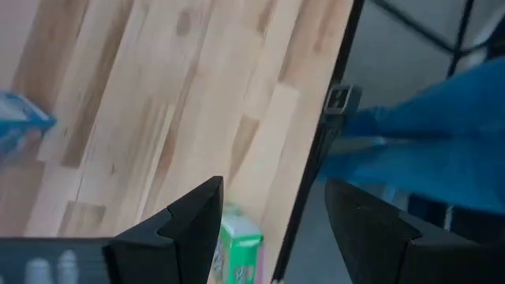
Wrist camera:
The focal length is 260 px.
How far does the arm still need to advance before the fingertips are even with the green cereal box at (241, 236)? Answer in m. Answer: about 0.128 m
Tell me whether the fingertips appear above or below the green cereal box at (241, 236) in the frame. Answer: above
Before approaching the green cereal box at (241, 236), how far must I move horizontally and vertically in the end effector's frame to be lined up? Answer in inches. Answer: left by 1.0 in, down by 5.2 in
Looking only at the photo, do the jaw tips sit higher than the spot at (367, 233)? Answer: yes
